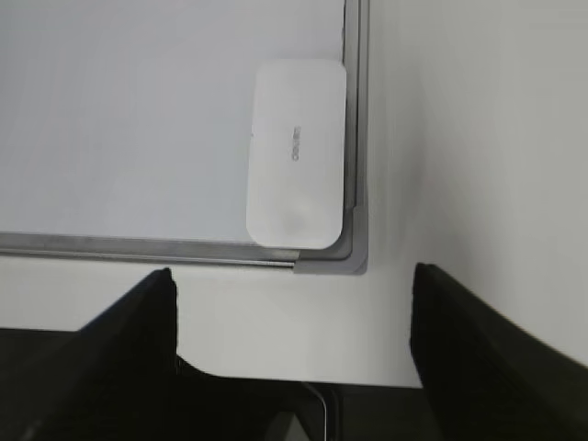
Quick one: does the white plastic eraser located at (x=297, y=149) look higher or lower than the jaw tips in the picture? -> In the picture, the white plastic eraser located at (x=297, y=149) appears higher than the jaw tips.
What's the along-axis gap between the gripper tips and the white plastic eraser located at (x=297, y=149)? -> I'd say 188 mm.
